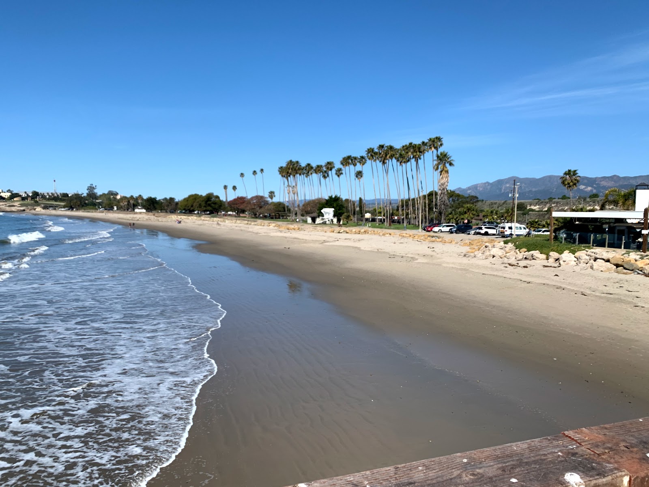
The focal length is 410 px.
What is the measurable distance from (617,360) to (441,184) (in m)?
52.5

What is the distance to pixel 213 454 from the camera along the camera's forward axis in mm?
5004

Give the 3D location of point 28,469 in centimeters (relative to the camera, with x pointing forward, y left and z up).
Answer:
(473, 343, -262)

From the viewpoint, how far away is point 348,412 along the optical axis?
239 inches

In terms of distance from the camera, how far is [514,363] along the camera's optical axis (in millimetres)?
7961

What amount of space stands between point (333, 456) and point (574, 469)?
3.78m

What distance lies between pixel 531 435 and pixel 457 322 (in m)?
5.61

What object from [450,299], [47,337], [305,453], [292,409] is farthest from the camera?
[450,299]

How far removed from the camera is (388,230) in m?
50.2

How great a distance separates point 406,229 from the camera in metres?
55.1

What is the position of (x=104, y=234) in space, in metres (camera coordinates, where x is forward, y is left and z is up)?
(50.31, 27.08, 1.12)

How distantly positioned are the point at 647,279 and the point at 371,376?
13.1 metres

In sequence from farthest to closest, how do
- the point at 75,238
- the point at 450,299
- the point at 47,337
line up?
1. the point at 75,238
2. the point at 450,299
3. the point at 47,337

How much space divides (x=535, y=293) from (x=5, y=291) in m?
18.4

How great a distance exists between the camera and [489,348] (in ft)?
29.1

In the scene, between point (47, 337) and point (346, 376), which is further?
point (47, 337)

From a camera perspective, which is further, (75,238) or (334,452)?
(75,238)

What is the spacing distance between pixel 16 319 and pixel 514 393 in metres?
12.0

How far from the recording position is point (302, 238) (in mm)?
42438

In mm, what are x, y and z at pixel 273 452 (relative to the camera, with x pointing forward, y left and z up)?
(5055, 629, -2585)

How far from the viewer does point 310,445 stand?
17.1 ft

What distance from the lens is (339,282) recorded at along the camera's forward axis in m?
17.4

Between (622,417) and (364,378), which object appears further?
(364,378)
